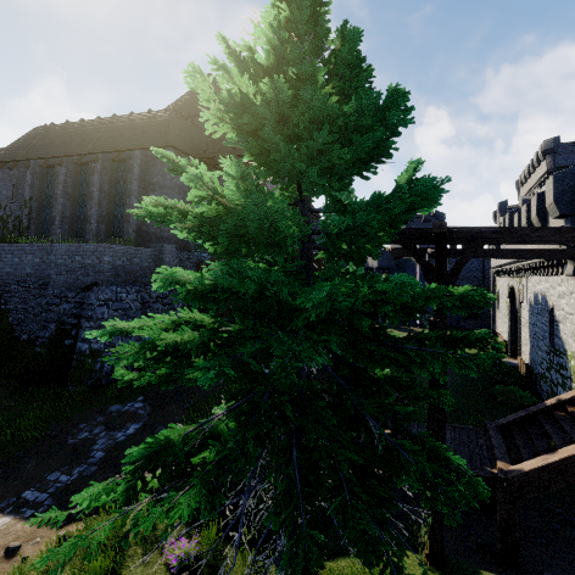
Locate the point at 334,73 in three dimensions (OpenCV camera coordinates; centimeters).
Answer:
(68, -310, 530)

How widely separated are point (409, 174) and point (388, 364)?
279 centimetres

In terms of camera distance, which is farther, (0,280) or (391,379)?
(0,280)

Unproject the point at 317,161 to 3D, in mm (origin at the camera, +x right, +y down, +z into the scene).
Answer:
(367, -1545, 4584)

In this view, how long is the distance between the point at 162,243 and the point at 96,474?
13.7 m

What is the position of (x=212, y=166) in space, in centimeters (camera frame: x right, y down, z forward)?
(-497, -820, 2573)

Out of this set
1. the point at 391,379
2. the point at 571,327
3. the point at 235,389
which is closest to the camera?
the point at 391,379

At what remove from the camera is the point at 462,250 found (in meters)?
12.8

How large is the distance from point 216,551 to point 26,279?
1737 cm

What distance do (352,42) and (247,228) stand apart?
314cm

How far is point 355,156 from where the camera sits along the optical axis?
4.64 metres

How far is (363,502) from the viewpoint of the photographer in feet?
12.6

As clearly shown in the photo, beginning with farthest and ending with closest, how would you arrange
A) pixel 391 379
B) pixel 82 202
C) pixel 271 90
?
pixel 82 202 > pixel 391 379 > pixel 271 90

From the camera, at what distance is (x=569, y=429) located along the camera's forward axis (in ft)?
30.7

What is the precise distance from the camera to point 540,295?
23.3 metres

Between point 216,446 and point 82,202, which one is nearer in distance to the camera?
point 216,446

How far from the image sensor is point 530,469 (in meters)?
8.37

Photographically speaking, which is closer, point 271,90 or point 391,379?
point 271,90

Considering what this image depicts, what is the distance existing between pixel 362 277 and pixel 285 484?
2.85 metres

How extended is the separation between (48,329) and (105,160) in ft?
36.3

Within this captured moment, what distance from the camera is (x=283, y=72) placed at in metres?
4.82

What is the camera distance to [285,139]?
4431 mm

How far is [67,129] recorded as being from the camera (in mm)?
27268
